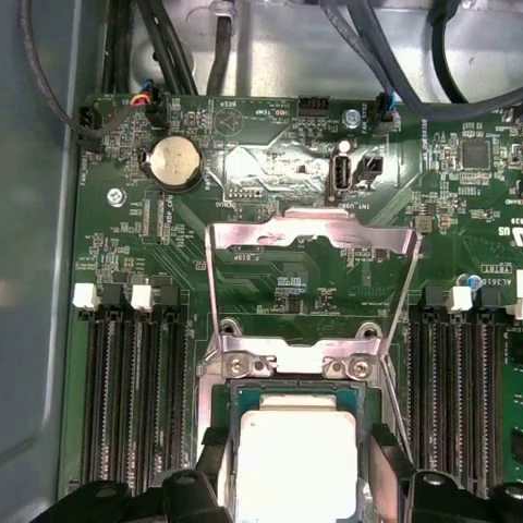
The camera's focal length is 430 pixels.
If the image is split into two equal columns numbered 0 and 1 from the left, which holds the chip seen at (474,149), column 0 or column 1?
Column 1.

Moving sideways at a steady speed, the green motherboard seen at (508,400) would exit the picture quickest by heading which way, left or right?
Right.

